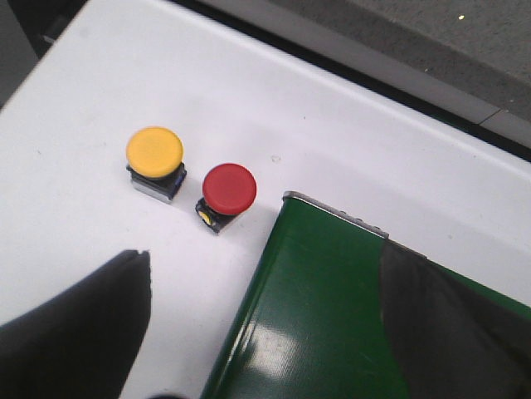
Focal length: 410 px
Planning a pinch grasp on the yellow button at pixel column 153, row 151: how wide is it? Roughly 38 millimeters.
